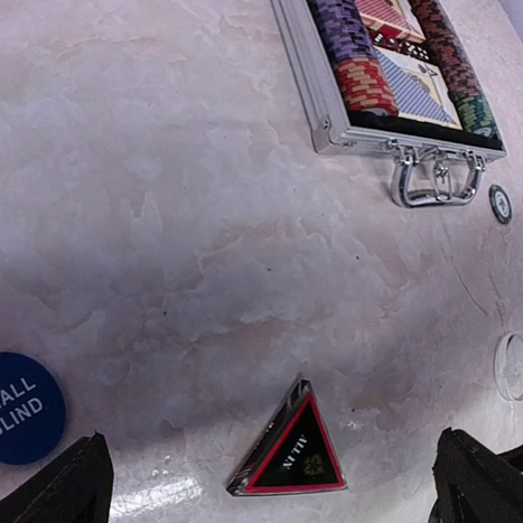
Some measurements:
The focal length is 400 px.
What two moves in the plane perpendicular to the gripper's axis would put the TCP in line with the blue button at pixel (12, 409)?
Move 10.6 cm left and 2.5 cm down.
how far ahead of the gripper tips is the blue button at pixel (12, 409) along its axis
That'd be 3.2 cm.
